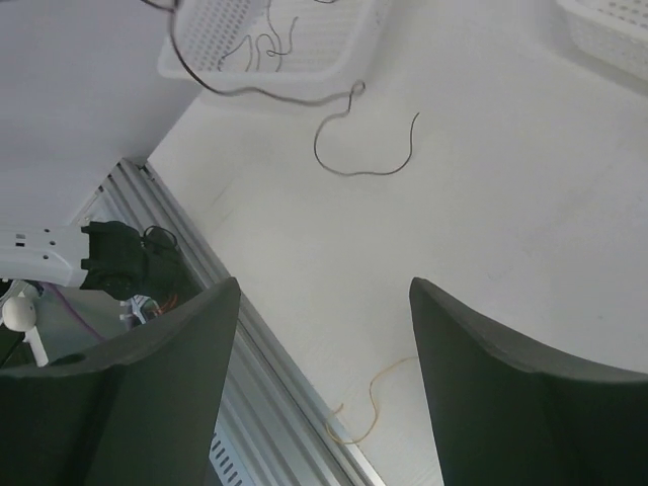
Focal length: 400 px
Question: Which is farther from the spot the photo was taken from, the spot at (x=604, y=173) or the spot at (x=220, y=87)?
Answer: The spot at (x=220, y=87)

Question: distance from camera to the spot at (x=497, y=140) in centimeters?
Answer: 43.6 cm

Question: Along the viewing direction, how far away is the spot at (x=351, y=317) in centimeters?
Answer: 45.5 cm

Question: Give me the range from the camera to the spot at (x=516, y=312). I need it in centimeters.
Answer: 38.1 cm

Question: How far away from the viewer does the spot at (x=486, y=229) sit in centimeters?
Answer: 41.5 cm

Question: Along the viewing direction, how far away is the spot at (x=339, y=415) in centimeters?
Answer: 42.9 cm

